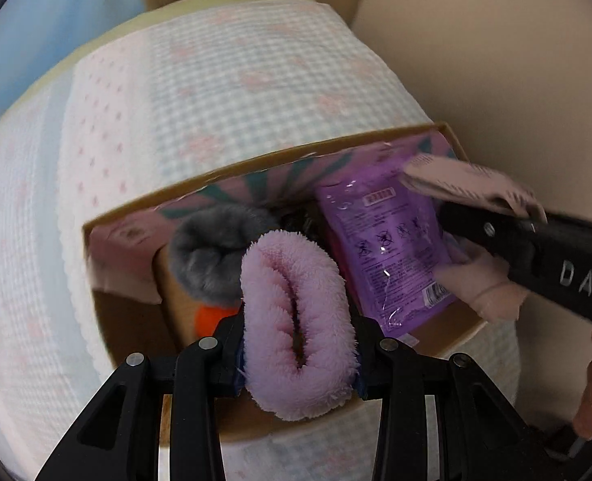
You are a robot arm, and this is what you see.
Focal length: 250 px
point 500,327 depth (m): 0.233
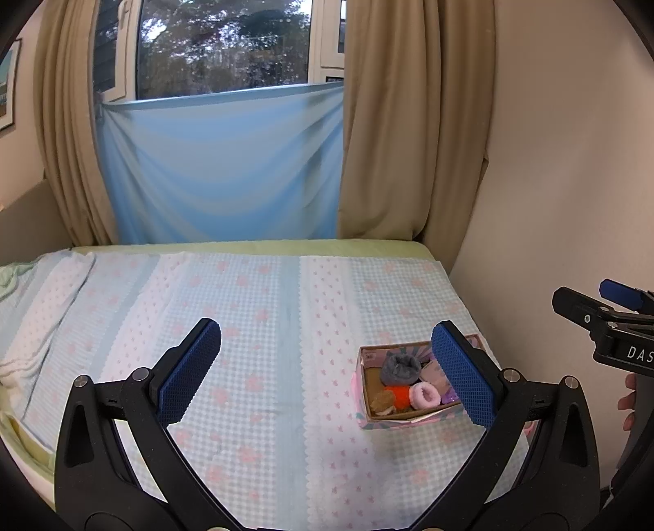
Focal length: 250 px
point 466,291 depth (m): 0.971
